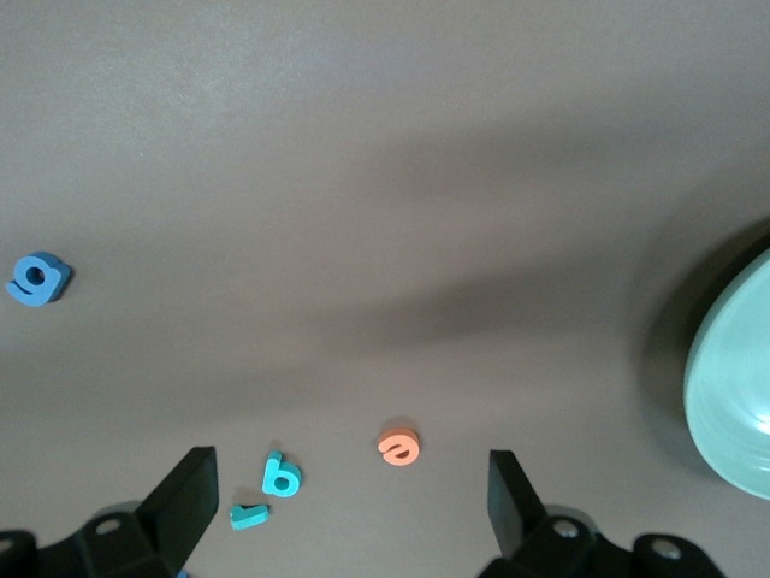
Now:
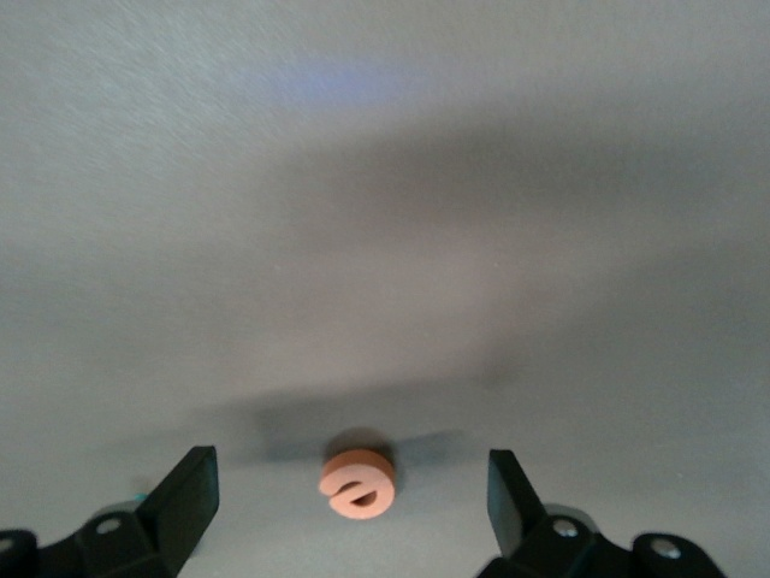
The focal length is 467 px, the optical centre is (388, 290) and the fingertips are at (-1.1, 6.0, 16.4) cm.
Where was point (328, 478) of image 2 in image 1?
[383, 442]
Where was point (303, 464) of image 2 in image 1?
[366, 430]
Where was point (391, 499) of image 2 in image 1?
[417, 454]
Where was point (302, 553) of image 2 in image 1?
[362, 485]
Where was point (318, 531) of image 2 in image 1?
[373, 472]
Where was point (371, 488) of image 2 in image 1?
[406, 448]
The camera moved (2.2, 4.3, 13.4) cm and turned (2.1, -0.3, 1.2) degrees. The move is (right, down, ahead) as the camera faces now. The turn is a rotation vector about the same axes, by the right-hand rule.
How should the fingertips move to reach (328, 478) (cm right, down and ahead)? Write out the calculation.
Same point in image 1: (383, 442)
Lens distortion: small
With the camera's turn undone = (383, 442) rotated by (-2.1, 0.3, -1.2) degrees = (389, 461)
Parallax in x = 389 - 328 = 61 px
Pixels from centre = 389 - 388 = 1 px
Depth = (focal length · move right - pixels from centre · move ahead) / parallax = (467 · 2.2 - 1 · 13.4) / 61 = (1027.4 - 13.4) / 61 = 1014 / 61 = 16.6 cm
Right of the camera = (x - centre x) · depth / focal length = (328 - 388) · 16.6 / 467 = -2.1 cm
Down from the camera = (y - centre y) · depth / focal length = (478 - 290) · 16.6 / 467 = 6.7 cm
Offset = (right, down, depth) - fingertips = (-2.1, 6.7, 16.6) - (-1.1, 6.0, 16.4) = (-1.0, 0.7, 0.2) cm
Between the fingers? yes
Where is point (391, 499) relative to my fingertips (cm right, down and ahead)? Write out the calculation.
Same point in image 1: (417, 454)
Lens distortion: small
With the camera's turn undone = (417, 454) rotated by (-2.1, 0.3, -1.2) degrees = (424, 473)
Parallax in x = 424 - 391 = 33 px
Pixels from centre = 424 - 388 = 36 px
Depth = (focal length · move right - pixels from centre · move ahead) / parallax = (467 · 2.2 - 36 · 13.4) / 33 = (1027.4 - 482.4) / 33 = 545 / 33 = 16.5 cm
Right of the camera = (x - centre x) · depth / focal length = (391 - 388) · 16.5 / 467 = 0.1 cm
Down from the camera = (y - centre y) · depth / focal length = (499 - 290) · 16.5 / 467 = 7.4 cm
Offset = (right, down, depth) - fingertips = (0.1, 7.4, 16.5) - (-1.1, 6.0, 16.4) = (1.2, 1.4, 0.1) cm
Between the fingers? maybe
